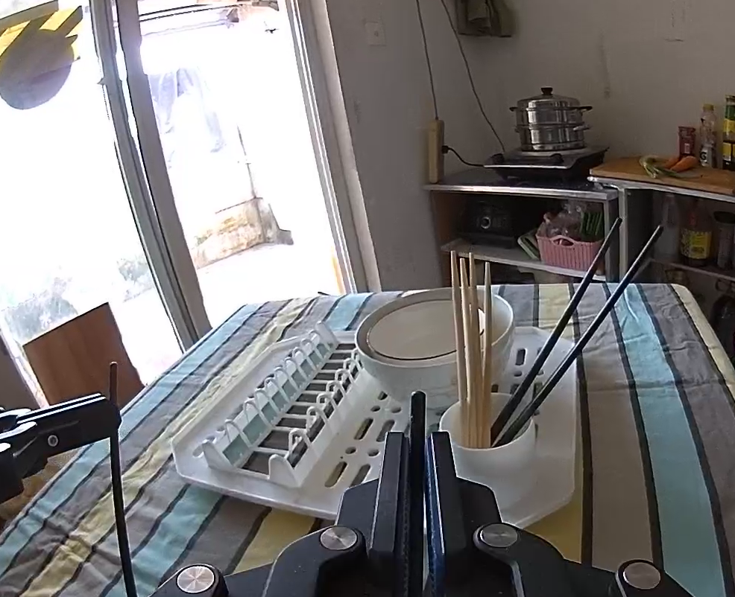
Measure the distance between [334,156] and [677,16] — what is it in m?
1.34

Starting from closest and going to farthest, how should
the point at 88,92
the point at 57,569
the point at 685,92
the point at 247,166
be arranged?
the point at 57,569, the point at 88,92, the point at 685,92, the point at 247,166

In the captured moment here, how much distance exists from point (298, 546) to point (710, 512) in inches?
13.04

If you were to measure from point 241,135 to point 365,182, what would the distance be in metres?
1.99

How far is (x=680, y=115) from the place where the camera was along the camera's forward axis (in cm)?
123.7

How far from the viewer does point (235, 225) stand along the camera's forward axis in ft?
11.77

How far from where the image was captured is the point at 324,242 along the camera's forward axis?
5.975 ft

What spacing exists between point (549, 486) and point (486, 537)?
26.7cm

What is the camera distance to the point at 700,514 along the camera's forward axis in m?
0.24

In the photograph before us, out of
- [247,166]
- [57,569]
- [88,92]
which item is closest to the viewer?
[57,569]

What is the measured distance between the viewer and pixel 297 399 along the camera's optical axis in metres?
0.51

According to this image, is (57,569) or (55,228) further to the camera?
(55,228)

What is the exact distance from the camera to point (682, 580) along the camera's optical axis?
0.667 feet

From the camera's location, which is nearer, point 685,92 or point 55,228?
point 55,228

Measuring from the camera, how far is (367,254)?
65.38 inches

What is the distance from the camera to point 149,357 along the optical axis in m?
1.32

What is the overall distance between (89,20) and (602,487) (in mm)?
1566

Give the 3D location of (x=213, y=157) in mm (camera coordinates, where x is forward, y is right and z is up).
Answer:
(3006, -1091, 997)

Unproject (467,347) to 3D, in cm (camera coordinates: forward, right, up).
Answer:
(34.2, 7.6, -3.7)

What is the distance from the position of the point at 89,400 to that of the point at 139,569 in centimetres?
23.2

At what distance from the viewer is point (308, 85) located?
4.772ft

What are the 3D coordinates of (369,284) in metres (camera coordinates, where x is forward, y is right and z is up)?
(1.722, 0.007, 0.052)
